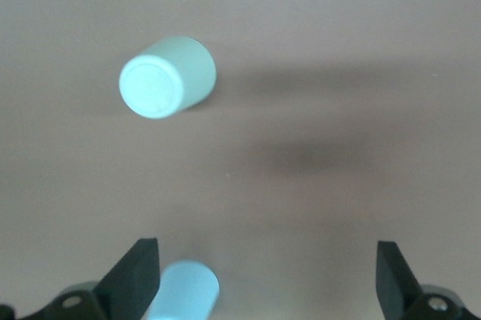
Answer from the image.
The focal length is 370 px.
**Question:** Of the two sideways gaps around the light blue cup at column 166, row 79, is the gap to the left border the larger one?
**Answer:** no

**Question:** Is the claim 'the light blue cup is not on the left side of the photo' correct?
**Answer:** no

